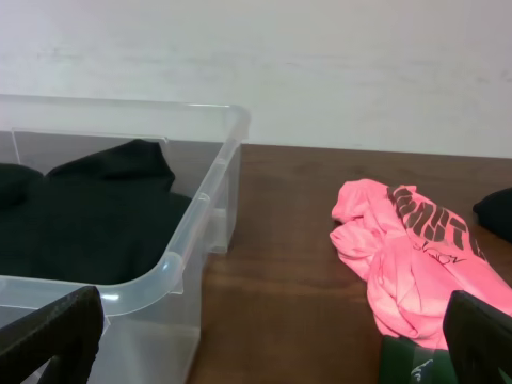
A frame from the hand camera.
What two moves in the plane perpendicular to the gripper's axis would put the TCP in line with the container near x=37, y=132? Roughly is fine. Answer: left by 276 millimeters, then down by 33 millimeters
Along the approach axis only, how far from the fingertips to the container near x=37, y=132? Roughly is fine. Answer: ~317 millimeters
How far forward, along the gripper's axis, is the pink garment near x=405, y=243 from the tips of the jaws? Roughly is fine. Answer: ~205 millimeters
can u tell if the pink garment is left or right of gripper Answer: right
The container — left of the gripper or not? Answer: yes
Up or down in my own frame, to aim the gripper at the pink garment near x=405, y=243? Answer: down
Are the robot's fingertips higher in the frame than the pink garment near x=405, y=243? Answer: no
